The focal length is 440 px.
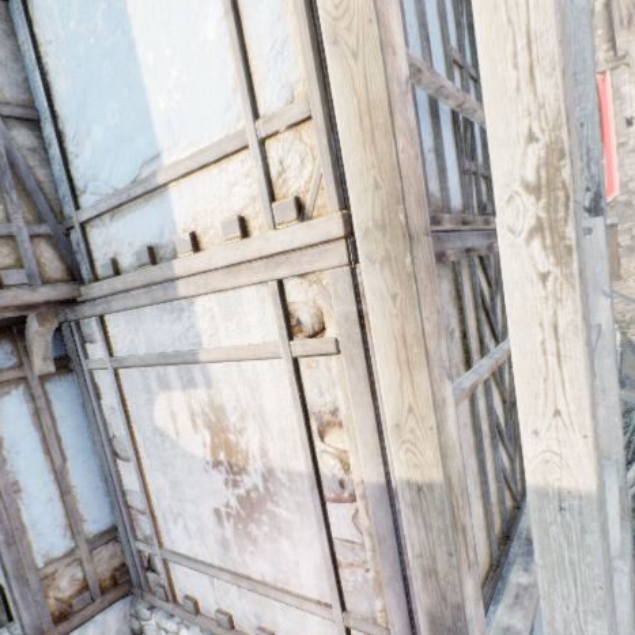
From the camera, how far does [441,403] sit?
1980 millimetres

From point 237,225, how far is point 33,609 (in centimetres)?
392

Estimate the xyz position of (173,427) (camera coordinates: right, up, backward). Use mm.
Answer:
(-1150, -888, -3424)

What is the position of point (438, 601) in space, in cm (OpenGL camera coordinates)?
(60, -142, -206)

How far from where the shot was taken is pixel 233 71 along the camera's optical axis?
249 cm

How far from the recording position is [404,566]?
2354mm

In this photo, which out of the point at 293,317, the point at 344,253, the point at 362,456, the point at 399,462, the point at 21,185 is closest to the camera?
the point at 399,462

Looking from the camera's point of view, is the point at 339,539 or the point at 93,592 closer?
the point at 339,539

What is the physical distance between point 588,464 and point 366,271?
117 centimetres

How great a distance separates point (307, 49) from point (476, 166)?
2.48 metres

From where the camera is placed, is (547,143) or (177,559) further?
(177,559)

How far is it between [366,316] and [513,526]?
3.26 m

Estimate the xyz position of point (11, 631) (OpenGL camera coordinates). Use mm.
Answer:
(-2898, -2981, -3928)

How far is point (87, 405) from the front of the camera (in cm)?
408

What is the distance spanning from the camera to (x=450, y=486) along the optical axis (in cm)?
199

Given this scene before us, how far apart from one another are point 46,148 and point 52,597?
3951mm

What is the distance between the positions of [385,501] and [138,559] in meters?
3.08

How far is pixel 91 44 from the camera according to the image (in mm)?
3138

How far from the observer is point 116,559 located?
428 cm

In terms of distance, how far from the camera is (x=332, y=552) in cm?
265

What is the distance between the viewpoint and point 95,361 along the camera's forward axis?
3.85 m

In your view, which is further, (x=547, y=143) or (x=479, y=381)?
(x=479, y=381)

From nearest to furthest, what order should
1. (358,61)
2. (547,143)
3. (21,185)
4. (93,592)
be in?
(547,143), (358,61), (21,185), (93,592)
